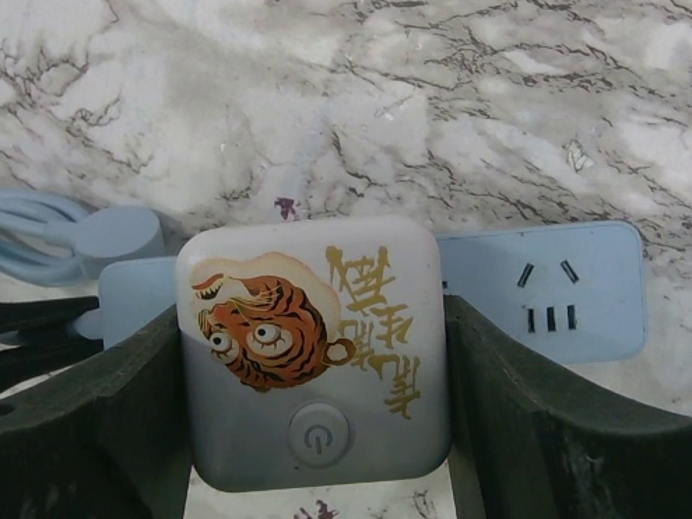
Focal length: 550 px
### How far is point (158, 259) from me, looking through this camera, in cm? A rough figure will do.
17 cm

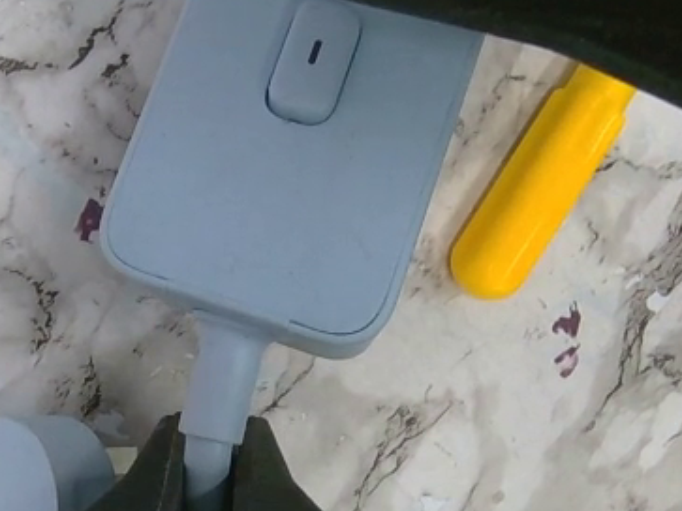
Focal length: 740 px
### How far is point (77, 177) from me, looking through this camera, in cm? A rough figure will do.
15 cm

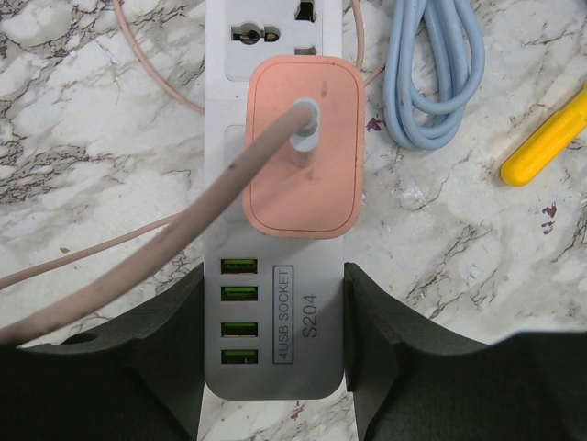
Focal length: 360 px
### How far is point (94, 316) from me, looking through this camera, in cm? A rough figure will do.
23 cm

